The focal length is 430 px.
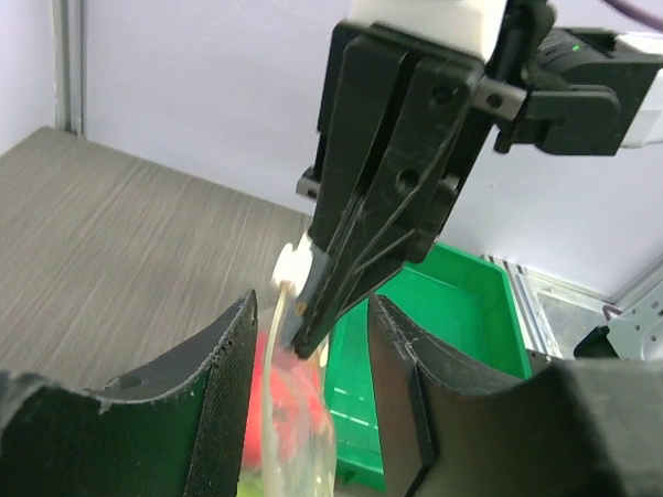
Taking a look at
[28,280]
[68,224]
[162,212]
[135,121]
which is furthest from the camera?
[135,121]

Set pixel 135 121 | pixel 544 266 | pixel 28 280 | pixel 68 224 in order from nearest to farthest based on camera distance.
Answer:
pixel 28 280 < pixel 68 224 < pixel 135 121 < pixel 544 266

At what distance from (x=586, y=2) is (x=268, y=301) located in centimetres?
53.4

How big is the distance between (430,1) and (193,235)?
469 millimetres

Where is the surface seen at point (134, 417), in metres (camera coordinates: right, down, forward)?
(-0.022, 0.019, 0.047)

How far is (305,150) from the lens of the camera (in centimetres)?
67.7

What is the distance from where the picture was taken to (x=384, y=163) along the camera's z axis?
16.8 centimetres

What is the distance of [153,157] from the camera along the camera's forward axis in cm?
69.6

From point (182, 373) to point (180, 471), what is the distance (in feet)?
0.07

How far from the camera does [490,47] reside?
16.8cm

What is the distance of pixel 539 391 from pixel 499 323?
0.61 m

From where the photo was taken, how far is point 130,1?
55.8cm

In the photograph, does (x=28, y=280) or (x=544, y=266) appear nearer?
(x=28, y=280)

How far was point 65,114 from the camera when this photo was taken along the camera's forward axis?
0.64m

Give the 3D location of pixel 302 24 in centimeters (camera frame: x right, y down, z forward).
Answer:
(-3.8, -29.5, 56.6)

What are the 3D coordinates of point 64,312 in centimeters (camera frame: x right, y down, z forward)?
(-26.7, 6.4, 42.6)

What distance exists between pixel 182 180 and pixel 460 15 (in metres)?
0.56

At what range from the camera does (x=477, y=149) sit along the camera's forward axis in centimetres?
19.4

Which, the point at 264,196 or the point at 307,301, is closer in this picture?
the point at 307,301

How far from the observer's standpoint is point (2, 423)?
0.102 feet

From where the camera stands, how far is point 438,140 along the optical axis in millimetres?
162

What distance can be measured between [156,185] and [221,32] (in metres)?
0.23

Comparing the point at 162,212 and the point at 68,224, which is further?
the point at 162,212
